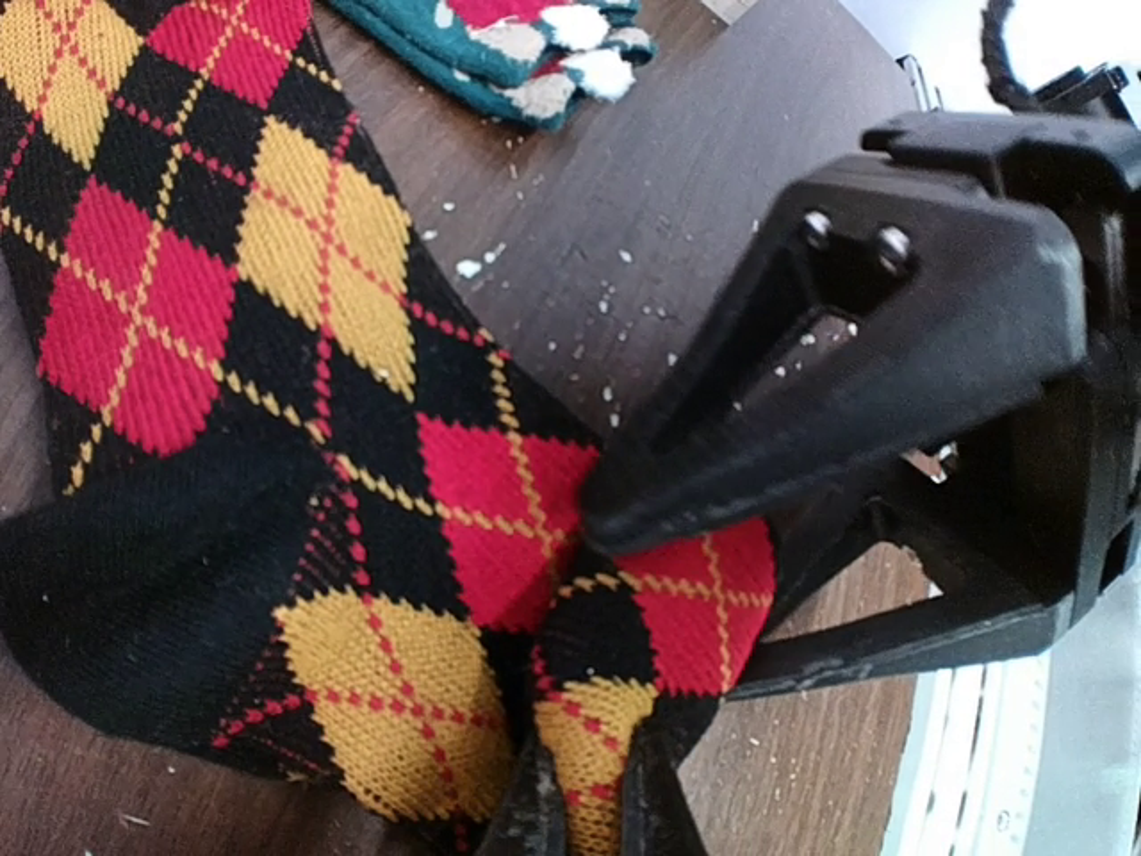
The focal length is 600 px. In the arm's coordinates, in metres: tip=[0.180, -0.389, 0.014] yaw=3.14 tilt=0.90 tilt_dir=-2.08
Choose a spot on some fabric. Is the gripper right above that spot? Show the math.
Fabric: at (303, 566)
Where the gripper would land: (592, 750)
Error right in the picture ≈ -0.049 m
Error up in the picture ≈ 0.029 m
Picture right, in the arm's axes = (cos(yaw), sin(yaw)) = (cos(3.14), sin(3.14)) = (-1.000, 0.002)
Picture up, in the arm's axes = (-sin(yaw), cos(yaw)) = (-0.002, -1.000)
Move = error right × picture right + error up × picture up = -0.049 × (-1.000, 0.002) + 0.029 × (-0.002, -1.000) = (0.049, -0.029) m
New position = tip + move = (0.180, -0.389) + (0.049, -0.029) = (0.229, -0.418) m
Distance to move = √(0.049² + (-0.029)²) = 0.057 m
Lined up (within 0.02 m)? 0.057 ≥ 0.02, so no
